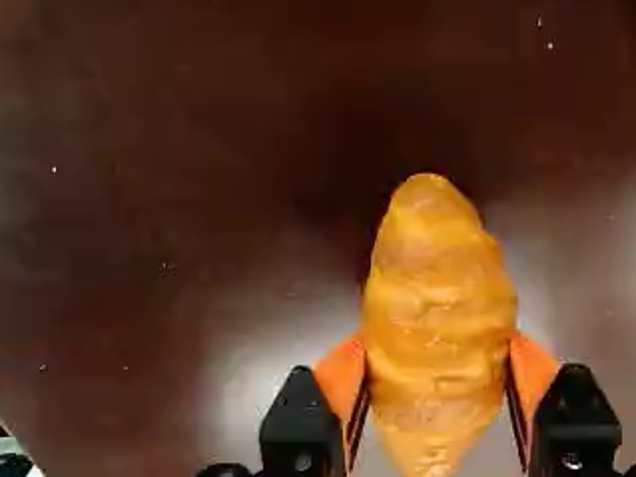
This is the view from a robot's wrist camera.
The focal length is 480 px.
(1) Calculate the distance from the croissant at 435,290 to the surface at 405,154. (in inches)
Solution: approx 2.3 in
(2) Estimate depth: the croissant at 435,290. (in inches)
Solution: About 5.9 in.
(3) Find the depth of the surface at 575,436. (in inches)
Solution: 4.4 in from the camera.
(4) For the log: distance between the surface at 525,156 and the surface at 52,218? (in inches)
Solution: Approximately 7.1 in.
